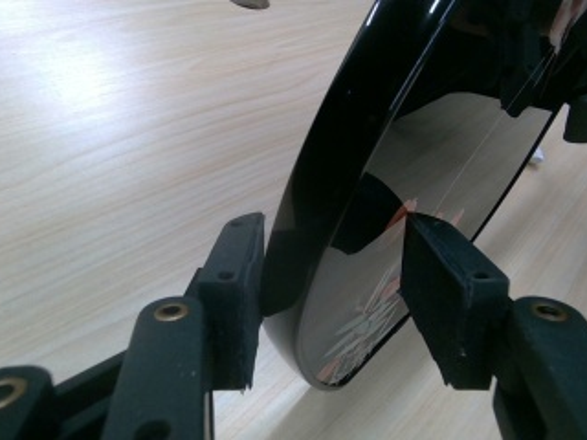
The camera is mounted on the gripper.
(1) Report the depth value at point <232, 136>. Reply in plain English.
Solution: Approximately 28.5 centimetres.
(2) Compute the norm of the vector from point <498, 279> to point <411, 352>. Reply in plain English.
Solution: That's roughly 15.8 centimetres.
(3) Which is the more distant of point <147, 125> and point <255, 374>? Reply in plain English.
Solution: Point <147, 125> is further away.
